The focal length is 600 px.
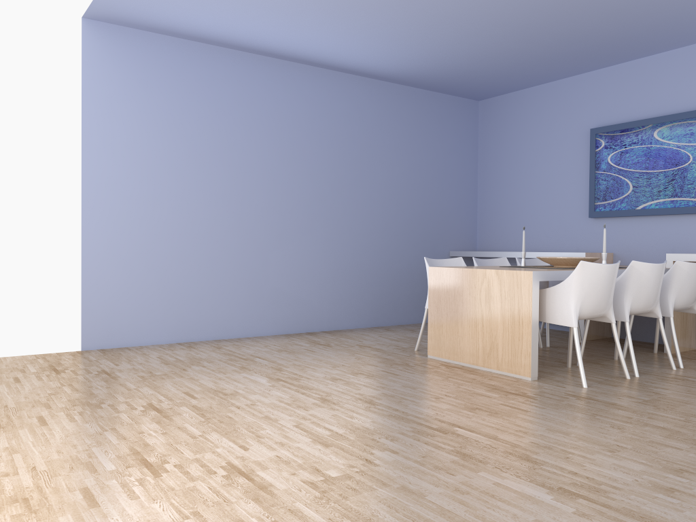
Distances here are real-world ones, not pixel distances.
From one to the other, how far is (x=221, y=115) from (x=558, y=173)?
11.8ft

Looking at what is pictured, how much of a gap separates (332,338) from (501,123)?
3.41 metres

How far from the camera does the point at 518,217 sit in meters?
6.95

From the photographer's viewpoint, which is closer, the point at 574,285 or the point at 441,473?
the point at 441,473

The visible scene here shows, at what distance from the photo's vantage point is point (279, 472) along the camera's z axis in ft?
7.49

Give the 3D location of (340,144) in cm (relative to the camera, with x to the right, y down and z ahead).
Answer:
(-7, -122, 630)

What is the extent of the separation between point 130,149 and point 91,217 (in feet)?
2.15

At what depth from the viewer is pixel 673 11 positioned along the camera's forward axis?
462 cm

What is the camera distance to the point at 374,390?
3631 mm

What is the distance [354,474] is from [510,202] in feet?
17.5

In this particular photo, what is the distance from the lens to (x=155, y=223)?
206 inches

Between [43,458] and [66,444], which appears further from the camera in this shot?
[66,444]

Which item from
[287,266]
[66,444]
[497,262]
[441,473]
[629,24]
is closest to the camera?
[441,473]

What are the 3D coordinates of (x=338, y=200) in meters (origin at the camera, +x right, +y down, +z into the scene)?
(-0.10, -0.64, 6.30)

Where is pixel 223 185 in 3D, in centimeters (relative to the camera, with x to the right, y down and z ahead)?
(-115, -70, 558)

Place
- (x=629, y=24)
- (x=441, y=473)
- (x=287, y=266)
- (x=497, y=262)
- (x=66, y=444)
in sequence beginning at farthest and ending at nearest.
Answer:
(x=287, y=266) → (x=497, y=262) → (x=629, y=24) → (x=66, y=444) → (x=441, y=473)

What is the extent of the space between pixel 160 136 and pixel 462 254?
3618 mm

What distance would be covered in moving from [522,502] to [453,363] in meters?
2.51

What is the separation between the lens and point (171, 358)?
4.61 m

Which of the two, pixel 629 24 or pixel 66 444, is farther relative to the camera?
pixel 629 24

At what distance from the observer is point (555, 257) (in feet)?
15.6

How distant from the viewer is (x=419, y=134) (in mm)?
6909

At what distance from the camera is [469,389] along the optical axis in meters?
3.69
